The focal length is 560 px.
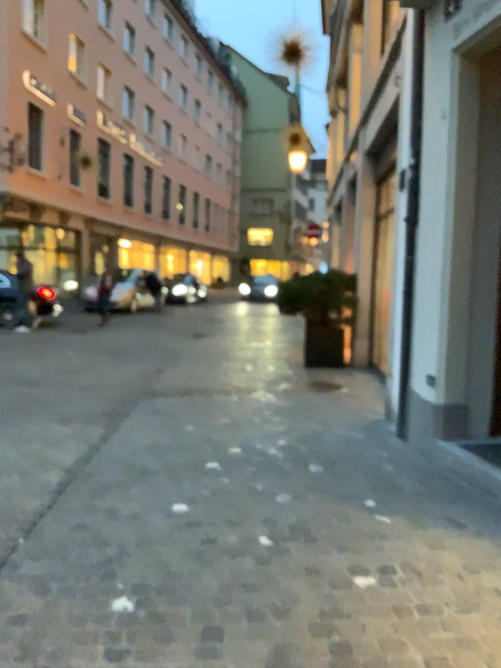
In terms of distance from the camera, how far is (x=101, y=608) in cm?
219

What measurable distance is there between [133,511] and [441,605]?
1.65 meters

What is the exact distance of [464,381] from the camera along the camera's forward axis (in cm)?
397

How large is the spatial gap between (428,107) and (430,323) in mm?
1559

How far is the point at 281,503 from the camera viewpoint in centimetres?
319

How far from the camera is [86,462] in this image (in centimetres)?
391

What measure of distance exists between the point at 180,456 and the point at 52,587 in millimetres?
1742

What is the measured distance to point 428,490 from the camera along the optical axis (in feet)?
11.1

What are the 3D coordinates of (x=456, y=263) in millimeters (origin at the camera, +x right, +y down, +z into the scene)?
(1416, -431, 3846)

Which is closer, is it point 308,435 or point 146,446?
point 146,446

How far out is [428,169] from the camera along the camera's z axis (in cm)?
402

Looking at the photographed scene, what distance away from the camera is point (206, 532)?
2840 millimetres

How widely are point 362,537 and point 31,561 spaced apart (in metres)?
1.56

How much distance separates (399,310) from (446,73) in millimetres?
1792

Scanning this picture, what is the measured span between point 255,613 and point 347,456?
2.00 metres

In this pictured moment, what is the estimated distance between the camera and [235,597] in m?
2.26

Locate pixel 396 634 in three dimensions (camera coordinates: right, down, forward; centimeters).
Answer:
(53, 110, 202)

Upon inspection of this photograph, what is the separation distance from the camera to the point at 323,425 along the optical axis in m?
4.91

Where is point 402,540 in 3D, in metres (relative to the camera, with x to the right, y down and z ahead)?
(0.74, 1.04, 2.74)
